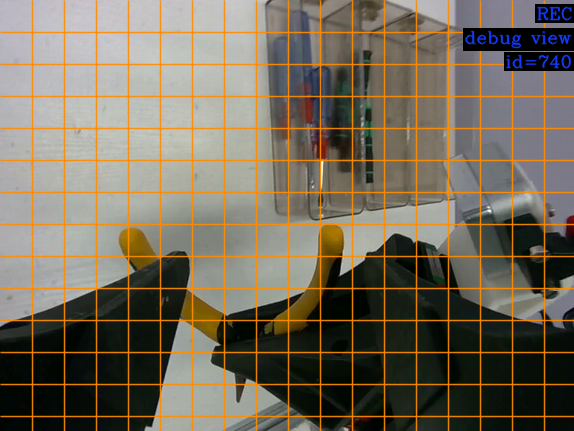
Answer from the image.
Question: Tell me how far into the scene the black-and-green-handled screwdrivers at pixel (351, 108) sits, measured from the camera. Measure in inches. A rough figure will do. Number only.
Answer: 16

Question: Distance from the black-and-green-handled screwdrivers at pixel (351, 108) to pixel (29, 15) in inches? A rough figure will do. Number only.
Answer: 12

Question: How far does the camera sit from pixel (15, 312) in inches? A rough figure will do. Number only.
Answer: 10

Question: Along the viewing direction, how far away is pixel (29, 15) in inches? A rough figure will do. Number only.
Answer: 10

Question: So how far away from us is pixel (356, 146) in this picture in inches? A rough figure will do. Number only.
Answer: 16

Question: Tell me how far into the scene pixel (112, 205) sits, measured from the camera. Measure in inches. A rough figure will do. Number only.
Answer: 11

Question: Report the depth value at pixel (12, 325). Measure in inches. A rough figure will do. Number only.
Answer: 3

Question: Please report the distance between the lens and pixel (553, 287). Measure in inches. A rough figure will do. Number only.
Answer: 5

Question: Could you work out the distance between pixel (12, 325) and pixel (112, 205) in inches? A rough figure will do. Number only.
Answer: 9

